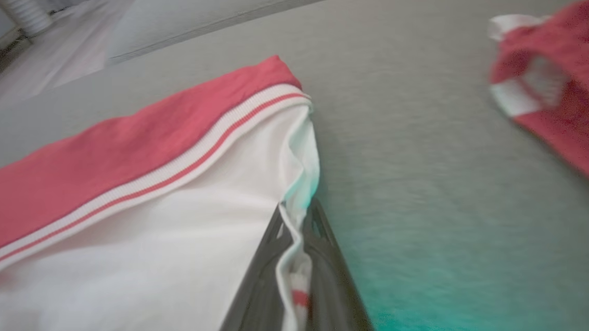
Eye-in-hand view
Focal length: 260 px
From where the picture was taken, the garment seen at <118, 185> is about 12 centimetres away.
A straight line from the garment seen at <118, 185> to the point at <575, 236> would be 19 centimetres long.
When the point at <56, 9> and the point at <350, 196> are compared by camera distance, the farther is the point at <56, 9>.
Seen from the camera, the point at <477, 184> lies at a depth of 10 centimetres.
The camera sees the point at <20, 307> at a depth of 10 centimetres.
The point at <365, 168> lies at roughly 11 centimetres from the camera.
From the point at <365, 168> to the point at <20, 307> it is 16 centimetres.
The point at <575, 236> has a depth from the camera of 8 centimetres.
